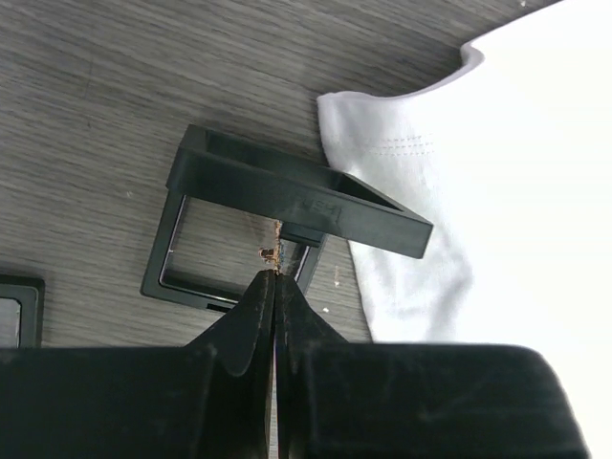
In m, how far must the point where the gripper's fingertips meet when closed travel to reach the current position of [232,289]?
0.04

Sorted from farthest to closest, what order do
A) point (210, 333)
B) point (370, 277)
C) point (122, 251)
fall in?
point (370, 277) → point (122, 251) → point (210, 333)

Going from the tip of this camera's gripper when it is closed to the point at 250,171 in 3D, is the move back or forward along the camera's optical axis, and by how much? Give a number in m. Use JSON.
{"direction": "back", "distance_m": 0.056}

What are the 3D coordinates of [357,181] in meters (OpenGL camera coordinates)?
(0.018, 0.018, -0.152)

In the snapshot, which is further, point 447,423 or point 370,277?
point 370,277

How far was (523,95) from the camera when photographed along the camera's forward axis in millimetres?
190

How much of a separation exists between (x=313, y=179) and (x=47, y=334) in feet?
0.44

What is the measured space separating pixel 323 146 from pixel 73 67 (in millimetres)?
100

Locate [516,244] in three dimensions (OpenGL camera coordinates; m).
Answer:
(0.106, -0.008, -0.215)

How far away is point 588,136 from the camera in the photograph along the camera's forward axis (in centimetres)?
20.8

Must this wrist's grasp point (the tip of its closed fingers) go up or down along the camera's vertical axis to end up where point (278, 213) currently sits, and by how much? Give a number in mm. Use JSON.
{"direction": "up", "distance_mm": 22}

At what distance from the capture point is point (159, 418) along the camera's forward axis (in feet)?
0.10

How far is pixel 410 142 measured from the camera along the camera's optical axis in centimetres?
14.6

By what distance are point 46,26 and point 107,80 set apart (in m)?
0.03

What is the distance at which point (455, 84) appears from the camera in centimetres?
14.0

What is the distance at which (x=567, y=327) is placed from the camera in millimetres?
240

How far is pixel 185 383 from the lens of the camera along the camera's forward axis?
1.26 inches

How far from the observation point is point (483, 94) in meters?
0.15

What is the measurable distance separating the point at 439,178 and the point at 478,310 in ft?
0.25

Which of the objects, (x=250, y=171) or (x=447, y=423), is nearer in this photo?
(x=447, y=423)

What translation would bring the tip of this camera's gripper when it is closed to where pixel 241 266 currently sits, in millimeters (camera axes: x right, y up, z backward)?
(-16, 2, -33)

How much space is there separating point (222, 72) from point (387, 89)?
0.07 metres

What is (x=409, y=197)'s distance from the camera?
0.525ft

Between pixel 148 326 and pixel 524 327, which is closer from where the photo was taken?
pixel 148 326

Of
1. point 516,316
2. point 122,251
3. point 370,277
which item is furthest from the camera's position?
point 516,316

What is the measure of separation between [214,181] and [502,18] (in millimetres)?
160

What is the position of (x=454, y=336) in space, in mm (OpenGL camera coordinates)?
(68, -49, -193)
